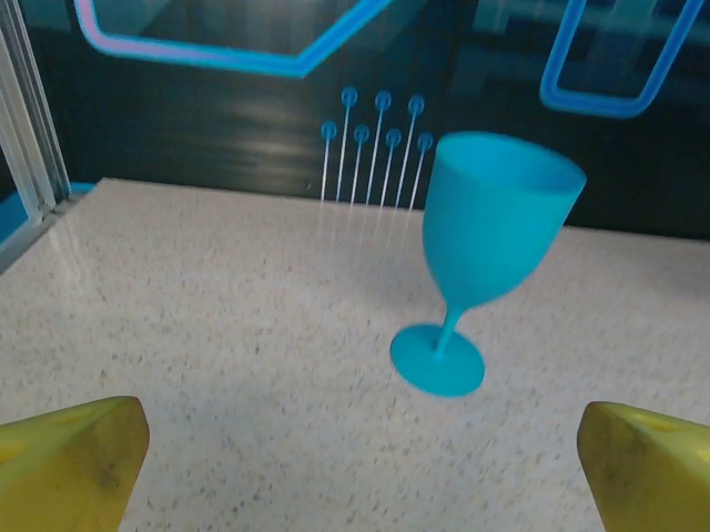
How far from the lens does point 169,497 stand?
0.235 metres

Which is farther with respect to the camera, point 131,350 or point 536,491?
point 131,350

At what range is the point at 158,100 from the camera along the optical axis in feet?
1.528

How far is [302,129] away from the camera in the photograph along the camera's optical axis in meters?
0.487

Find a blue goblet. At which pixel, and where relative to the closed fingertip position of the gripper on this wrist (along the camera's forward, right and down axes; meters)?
(485, 249), offset (0.140, 0.069, -0.043)

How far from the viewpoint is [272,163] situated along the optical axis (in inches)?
20.04

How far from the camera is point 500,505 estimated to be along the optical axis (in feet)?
0.831

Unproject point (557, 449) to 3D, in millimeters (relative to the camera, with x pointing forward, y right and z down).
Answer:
(288, 136, 124)

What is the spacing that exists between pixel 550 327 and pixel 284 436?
257mm

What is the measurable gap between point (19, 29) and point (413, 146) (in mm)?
412

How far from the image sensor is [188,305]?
356 millimetres

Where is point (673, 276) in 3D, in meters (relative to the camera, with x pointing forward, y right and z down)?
(0.489, 0.365, 0.013)

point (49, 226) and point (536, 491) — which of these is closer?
point (536, 491)

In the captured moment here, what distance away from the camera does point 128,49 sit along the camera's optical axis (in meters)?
0.437

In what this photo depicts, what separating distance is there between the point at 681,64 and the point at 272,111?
0.440 m

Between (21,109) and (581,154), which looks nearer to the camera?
(21,109)

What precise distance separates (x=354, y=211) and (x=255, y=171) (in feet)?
0.416

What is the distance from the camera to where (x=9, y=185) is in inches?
18.15
